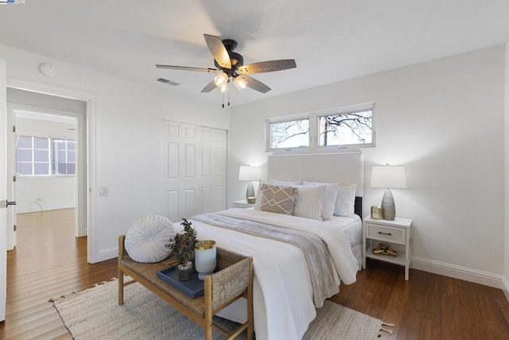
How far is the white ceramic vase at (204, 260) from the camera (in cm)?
164.4
